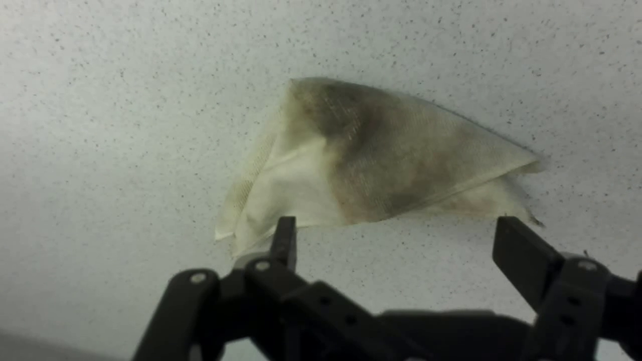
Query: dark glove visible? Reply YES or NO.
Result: NO
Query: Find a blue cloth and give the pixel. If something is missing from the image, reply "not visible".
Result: not visible
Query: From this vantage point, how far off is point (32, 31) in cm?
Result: Around 27.3 cm
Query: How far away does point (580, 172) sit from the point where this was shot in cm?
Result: Around 27.5 cm
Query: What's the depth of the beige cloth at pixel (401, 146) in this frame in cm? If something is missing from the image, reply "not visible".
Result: Around 24.7 cm
